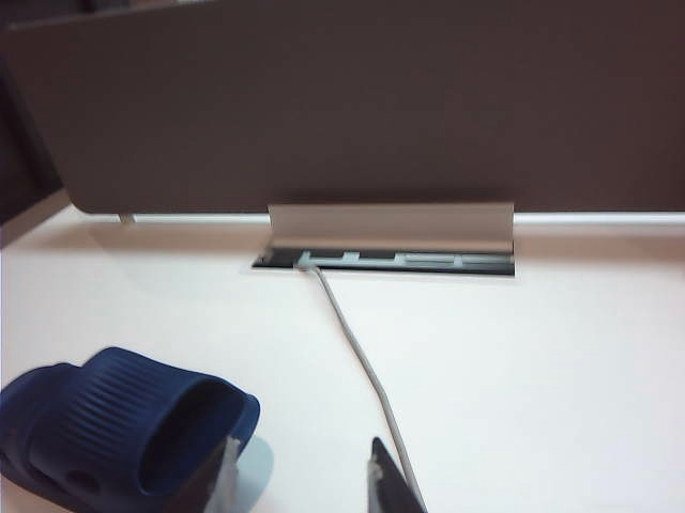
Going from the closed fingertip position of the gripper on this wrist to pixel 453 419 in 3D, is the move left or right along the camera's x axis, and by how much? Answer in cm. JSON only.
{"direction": "right", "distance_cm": 10.3}

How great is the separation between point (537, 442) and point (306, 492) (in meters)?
0.196

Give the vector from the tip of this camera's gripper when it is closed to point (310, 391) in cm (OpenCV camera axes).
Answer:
(-2.9, 10.1, 39.6)

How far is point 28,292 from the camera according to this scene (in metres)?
0.741

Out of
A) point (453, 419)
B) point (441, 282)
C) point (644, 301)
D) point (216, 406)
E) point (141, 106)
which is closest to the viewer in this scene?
point (216, 406)

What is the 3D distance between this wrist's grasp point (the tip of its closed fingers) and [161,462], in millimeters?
315

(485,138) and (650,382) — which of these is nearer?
(650,382)

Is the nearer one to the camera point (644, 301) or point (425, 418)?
point (425, 418)

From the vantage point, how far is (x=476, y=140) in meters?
0.652

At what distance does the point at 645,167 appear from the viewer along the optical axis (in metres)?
0.617

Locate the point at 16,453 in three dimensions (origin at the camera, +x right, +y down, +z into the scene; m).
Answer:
(-0.271, 0.163, 0.396)

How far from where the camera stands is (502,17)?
56.2 cm

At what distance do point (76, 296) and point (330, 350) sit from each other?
0.415 metres

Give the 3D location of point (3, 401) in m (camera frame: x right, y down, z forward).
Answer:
(-0.326, 0.139, 0.460)

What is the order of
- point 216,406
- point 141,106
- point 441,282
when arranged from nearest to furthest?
point 216,406, point 441,282, point 141,106

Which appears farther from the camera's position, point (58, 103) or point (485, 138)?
point (58, 103)

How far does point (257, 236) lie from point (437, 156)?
321 mm

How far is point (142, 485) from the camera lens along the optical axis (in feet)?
1.085

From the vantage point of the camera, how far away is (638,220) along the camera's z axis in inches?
27.21

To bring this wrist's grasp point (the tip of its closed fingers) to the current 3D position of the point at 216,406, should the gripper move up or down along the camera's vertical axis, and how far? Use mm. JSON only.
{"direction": "down", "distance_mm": 82}

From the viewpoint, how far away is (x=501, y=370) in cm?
48.5

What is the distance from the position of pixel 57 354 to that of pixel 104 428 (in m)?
0.311

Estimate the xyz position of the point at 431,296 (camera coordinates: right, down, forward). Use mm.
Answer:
(103, 52, 603)

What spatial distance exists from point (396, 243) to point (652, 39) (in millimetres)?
394

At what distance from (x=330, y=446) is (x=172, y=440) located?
0.134 m

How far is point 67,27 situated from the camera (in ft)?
2.345

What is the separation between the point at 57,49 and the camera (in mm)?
741
